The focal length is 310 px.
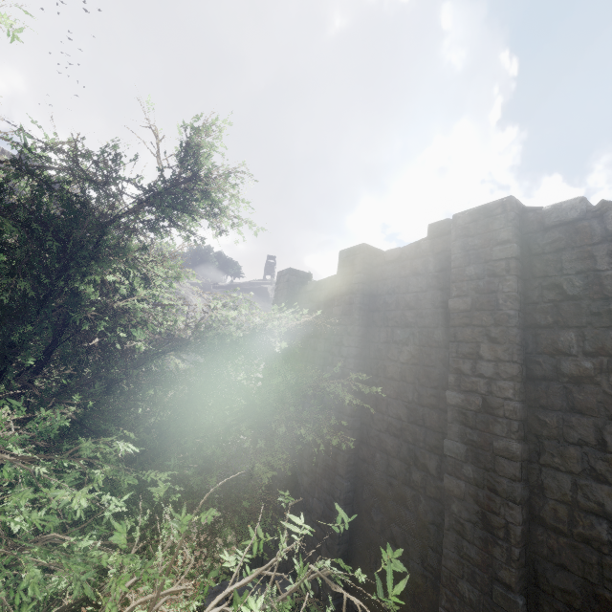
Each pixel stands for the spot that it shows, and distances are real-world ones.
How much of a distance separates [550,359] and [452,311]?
74.4 inches

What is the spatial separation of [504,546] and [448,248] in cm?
600

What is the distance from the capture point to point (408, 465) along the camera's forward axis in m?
7.36

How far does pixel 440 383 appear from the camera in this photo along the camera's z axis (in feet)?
23.2

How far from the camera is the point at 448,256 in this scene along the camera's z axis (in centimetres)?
752

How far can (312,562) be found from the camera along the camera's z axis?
8914 millimetres

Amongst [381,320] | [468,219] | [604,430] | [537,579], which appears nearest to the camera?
[604,430]

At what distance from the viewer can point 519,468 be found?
524 cm

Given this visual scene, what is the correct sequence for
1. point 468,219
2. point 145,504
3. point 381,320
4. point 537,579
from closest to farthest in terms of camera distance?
point 145,504 < point 537,579 < point 468,219 < point 381,320

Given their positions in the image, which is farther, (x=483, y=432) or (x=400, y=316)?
(x=400, y=316)

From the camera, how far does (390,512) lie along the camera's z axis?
7512mm

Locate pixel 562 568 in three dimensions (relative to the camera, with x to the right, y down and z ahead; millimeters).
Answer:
(4015, 4105, 4785)

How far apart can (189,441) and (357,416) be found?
6.17m

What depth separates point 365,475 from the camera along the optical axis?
8.39m

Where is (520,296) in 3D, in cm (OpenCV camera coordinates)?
(413, -17, 589)

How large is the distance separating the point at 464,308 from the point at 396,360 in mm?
2443

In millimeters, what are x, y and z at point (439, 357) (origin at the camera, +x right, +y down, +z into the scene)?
(3150, 1208, 7227)

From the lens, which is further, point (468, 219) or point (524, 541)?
point (468, 219)

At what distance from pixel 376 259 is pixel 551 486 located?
263 inches

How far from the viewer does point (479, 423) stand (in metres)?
5.83

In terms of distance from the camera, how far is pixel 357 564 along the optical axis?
26.4 ft

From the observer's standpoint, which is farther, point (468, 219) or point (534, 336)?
point (468, 219)

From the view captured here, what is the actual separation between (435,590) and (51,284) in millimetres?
8663
